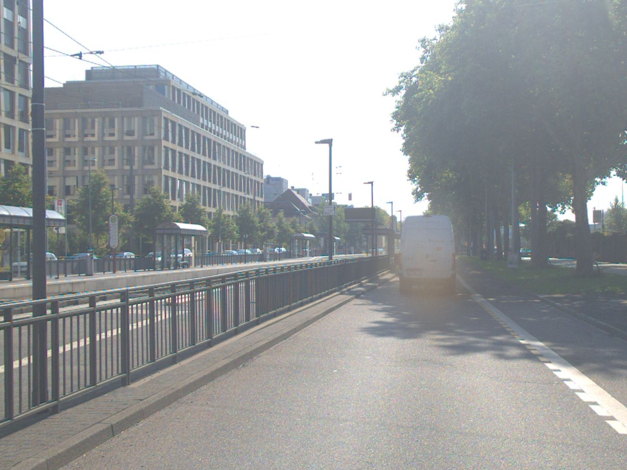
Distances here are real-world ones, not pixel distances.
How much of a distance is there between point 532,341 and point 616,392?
14.8ft

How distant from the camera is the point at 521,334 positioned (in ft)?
45.4

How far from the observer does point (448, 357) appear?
34.1 feet

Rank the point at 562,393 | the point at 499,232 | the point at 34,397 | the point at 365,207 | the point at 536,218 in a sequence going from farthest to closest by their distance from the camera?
the point at 499,232 → the point at 536,218 → the point at 365,207 → the point at 562,393 → the point at 34,397

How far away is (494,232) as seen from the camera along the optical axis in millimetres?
75585

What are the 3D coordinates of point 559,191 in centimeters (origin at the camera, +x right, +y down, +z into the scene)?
(2253, -380, 6780)

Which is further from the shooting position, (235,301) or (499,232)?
(499,232)

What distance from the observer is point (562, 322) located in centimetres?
1637

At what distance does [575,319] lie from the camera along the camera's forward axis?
1711 centimetres

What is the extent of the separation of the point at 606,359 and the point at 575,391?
107 inches

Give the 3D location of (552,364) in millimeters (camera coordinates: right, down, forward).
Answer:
(3268, 1689, 10120)

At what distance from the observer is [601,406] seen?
743 centimetres

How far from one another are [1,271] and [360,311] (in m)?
19.6

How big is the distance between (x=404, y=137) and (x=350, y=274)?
44.6 ft

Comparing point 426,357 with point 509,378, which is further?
point 426,357

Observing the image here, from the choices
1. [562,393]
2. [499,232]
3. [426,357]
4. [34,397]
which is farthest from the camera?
[499,232]

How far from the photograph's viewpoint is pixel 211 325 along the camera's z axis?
34.5 ft

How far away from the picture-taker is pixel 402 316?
56.4ft

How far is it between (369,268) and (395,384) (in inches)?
1025

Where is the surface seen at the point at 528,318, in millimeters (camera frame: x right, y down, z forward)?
(4966, 1838, 17085)

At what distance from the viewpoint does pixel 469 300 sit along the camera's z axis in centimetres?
2248

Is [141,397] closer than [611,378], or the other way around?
[141,397]

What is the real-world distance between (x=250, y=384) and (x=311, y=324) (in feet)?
21.5
